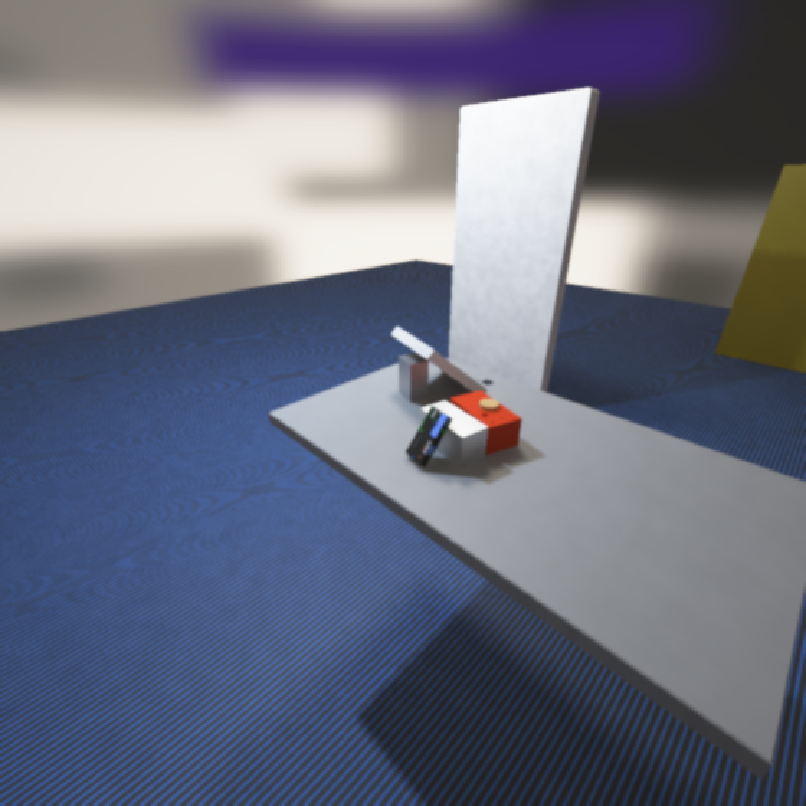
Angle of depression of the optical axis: 28 degrees
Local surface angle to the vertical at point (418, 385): 0 degrees
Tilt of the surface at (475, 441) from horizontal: 89 degrees
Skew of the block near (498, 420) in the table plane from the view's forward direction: 26 degrees
